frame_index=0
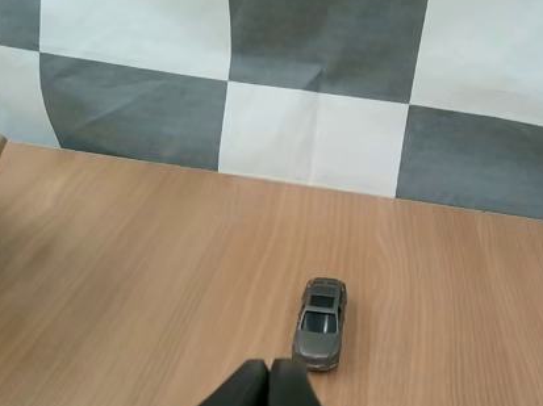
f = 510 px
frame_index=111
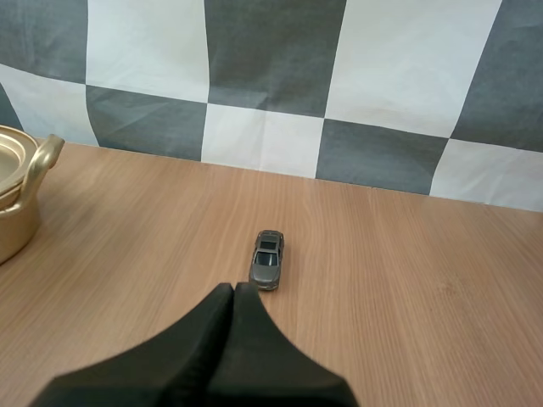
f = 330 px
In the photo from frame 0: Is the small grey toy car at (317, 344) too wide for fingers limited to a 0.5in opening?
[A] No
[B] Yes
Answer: [B] Yes
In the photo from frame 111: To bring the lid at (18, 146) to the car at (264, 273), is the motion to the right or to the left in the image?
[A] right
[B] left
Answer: [A] right
